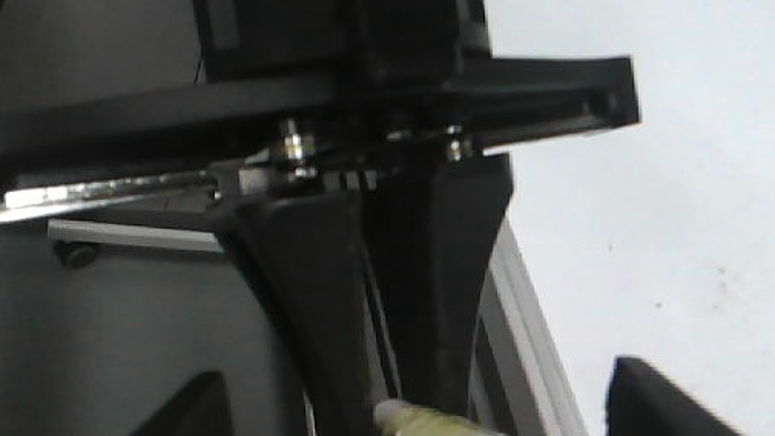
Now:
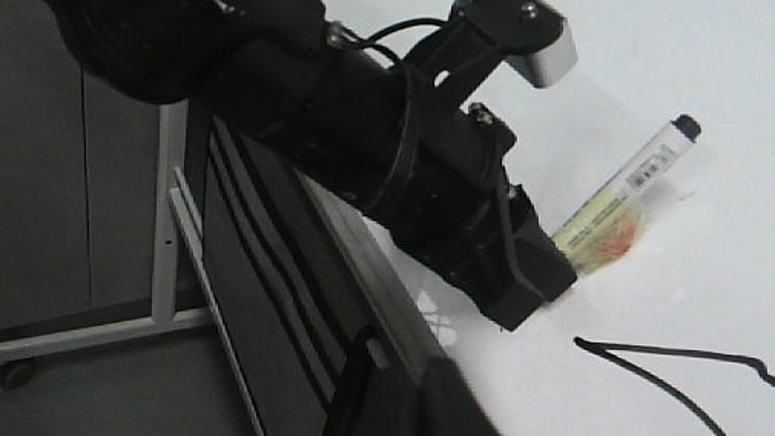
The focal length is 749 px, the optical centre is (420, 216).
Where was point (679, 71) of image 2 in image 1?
out of view
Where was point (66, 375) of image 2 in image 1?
[125, 268]
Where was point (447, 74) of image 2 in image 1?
moved
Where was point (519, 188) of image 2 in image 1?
moved
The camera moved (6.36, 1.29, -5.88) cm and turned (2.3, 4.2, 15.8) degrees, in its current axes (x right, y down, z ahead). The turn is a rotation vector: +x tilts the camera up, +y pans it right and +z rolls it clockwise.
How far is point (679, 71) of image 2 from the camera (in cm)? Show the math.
Same point in image 1: out of view, so can't triangulate
Depth ≈ 42.9 cm
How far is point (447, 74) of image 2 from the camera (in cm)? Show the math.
Same point in image 1: it moved, so can't triangulate
Depth ≈ 31.1 cm
